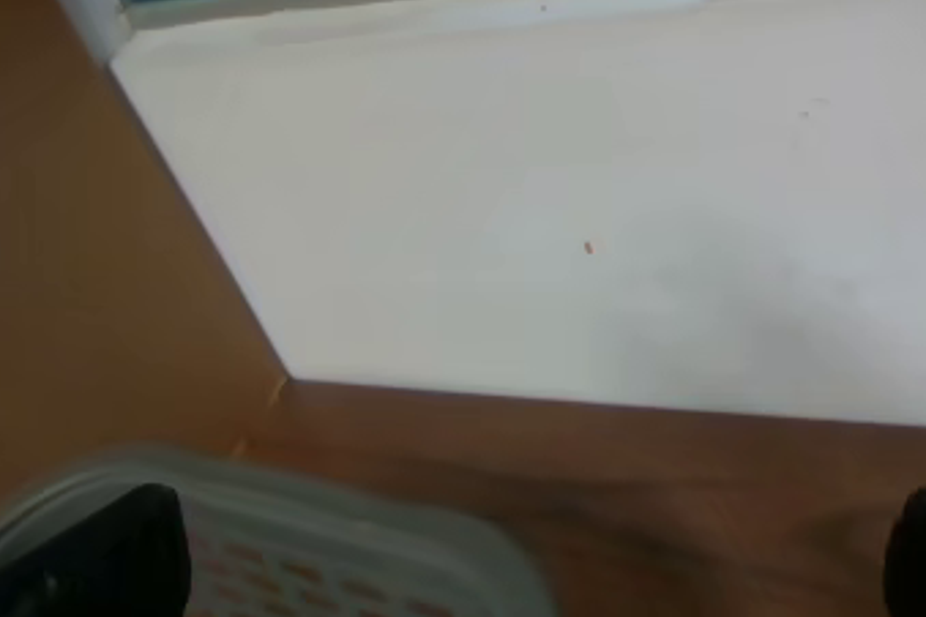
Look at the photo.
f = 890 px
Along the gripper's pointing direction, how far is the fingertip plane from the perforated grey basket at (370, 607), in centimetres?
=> 20.9
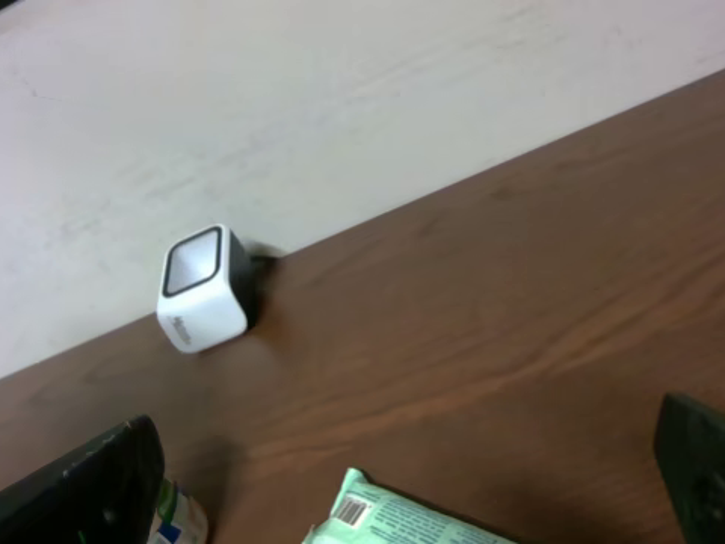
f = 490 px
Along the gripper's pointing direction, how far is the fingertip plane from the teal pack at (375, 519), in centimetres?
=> 10.2
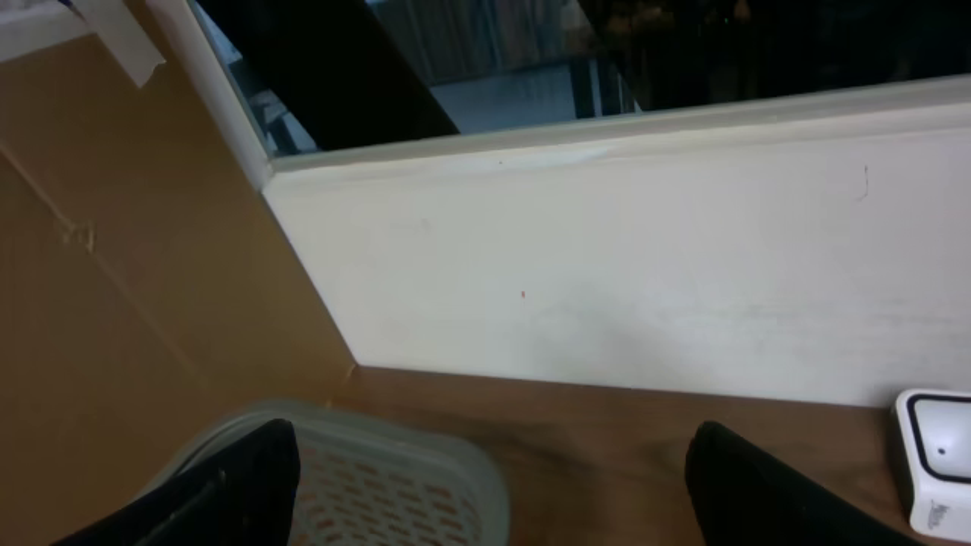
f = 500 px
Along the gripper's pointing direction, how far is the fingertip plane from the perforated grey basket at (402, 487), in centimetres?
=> 21.3
